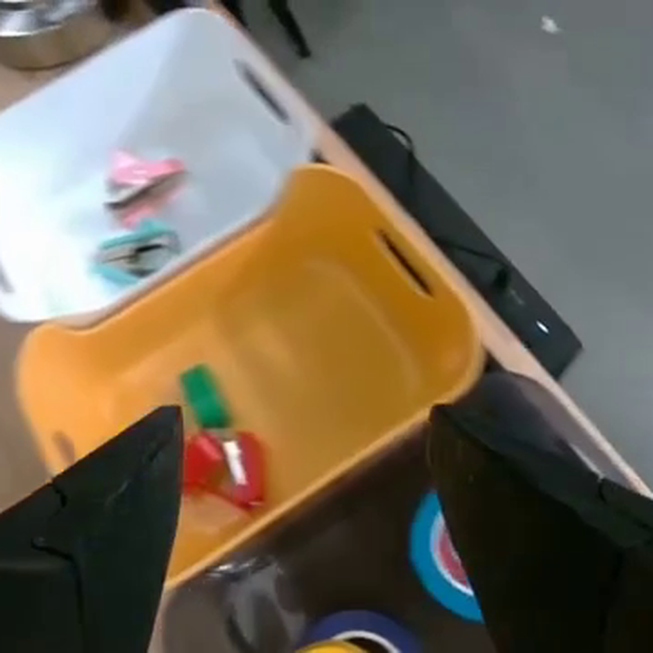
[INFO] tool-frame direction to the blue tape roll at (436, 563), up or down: Down
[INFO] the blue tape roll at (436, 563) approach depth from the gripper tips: 11 cm
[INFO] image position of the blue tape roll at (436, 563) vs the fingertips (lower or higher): Lower
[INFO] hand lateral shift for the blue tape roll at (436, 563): Right 7 cm
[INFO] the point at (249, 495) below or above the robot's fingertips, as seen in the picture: Below
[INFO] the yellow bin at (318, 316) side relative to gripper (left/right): Right
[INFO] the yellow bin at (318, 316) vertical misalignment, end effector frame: Down 7 cm
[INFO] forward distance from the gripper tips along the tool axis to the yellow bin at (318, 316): 24 cm
